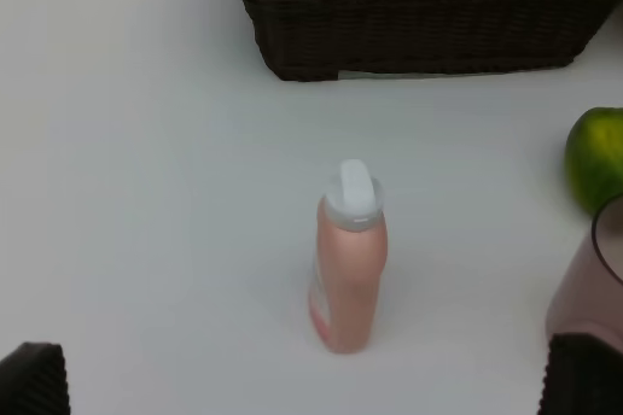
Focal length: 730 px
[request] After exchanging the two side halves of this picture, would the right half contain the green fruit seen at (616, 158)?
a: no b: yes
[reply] a
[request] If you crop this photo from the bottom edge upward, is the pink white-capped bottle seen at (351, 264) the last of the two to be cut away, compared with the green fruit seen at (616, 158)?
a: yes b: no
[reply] b
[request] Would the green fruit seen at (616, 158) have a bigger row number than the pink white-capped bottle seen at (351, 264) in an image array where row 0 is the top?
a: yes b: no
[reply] b
